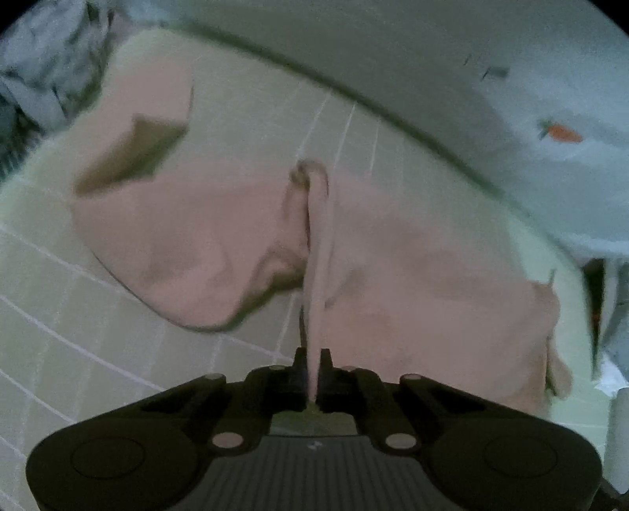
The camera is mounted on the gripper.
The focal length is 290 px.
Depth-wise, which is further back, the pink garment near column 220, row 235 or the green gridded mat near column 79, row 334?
The pink garment.
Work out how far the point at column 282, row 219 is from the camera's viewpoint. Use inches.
Roughly 8.2 in.
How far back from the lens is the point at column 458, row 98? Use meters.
The camera is 0.265 m from the point at column 458, row 98.
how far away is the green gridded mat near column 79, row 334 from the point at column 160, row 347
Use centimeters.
Estimated: 6.0 cm.
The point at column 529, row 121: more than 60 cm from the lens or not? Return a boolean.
False
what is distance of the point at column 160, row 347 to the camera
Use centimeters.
It's about 16.4 cm away.
